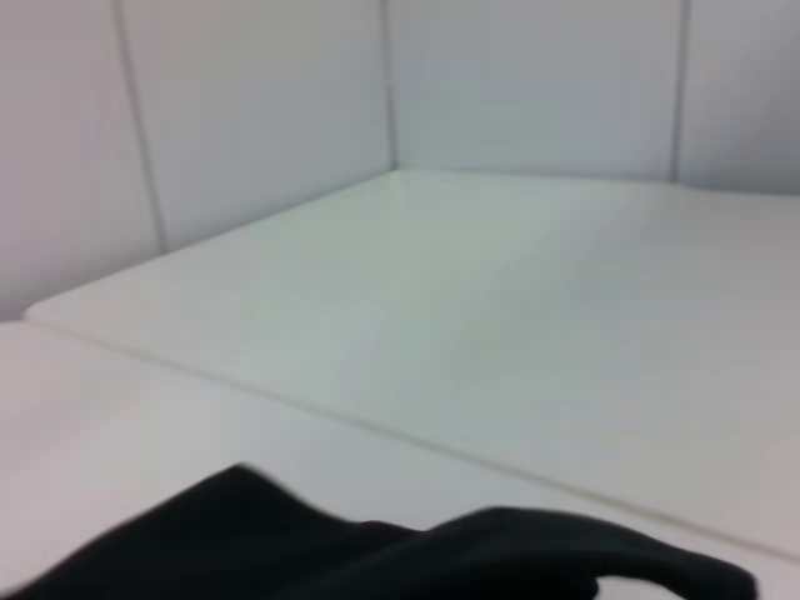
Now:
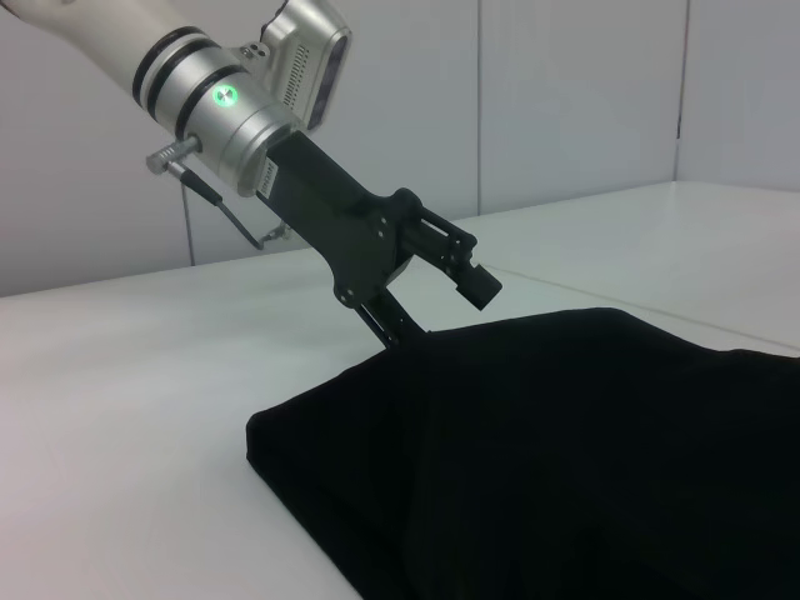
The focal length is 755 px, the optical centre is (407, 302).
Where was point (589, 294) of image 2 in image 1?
[282, 401]
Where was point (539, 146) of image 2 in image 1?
[228, 158]
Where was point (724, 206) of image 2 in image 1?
[445, 208]
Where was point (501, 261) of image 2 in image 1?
[177, 346]
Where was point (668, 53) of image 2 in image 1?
[363, 31]
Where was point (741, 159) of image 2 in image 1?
[458, 145]
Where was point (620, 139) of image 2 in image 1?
[326, 136]
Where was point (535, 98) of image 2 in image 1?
[211, 100]
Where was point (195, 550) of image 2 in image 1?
out of view
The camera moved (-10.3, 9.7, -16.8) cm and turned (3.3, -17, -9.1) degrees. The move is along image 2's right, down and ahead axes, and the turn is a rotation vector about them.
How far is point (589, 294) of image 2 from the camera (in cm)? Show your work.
Match in image 1: (282, 401)
Lens distortion: small
With the camera's turn undone = (282, 401) rotated by (-3.3, 17, 9.1) degrees = (489, 442)
Shift in y = 442 - 294 = 148 px
Pixels from centre = 442 - 302 = 140 px
Depth = (focal length * move down - pixels from centre * move ahead) / shift = (755 * 9.7 - 140 * (-16.8)) / 148 = (7323.5 - (-2352)) / 148 = 9675.5 / 148 = 65.4 cm
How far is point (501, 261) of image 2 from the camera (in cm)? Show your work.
Match in image 1: (177, 346)
Lens distortion: small
With the camera's turn undone = (177, 346) rotated by (-3.3, 17, 9.1) degrees = (399, 369)
Shift in y = 369 - 261 = 108 px
Pixels from centre = 369 - 302 = 67 px
Depth = (focal length * move down - pixels from centre * move ahead) / shift = (755 * 9.7 - 67 * (-16.8)) / 108 = (7323.5 - (-1125.6)) / 108 = 8449.1 / 108 = 78.2 cm
